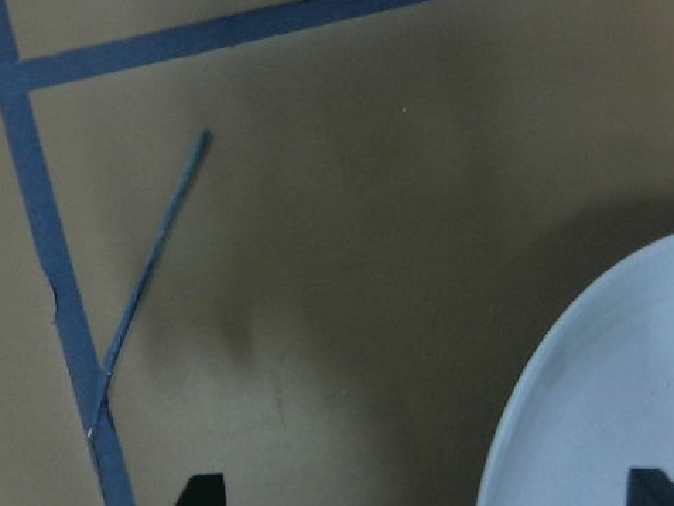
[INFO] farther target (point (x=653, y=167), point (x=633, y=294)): Point (x=653, y=167).
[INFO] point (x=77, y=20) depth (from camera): 213 mm.
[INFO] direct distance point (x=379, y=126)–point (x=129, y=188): 84 mm.
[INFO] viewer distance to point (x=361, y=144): 217 mm.
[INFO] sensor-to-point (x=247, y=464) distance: 218 mm.
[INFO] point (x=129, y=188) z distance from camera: 214 mm.
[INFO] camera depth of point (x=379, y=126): 217 mm.
